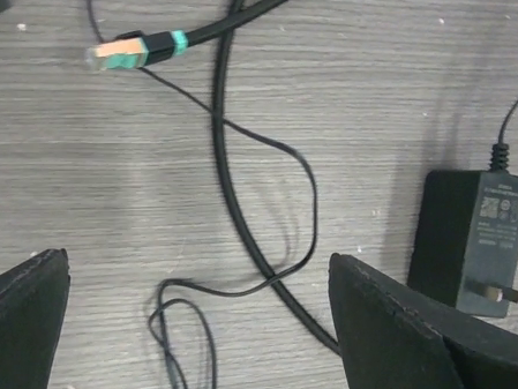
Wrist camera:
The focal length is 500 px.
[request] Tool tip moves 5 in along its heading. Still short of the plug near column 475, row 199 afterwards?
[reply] nope
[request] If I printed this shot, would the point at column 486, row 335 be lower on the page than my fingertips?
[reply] yep
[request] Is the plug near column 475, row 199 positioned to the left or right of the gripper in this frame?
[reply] right
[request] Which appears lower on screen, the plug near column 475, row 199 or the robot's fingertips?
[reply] the robot's fingertips
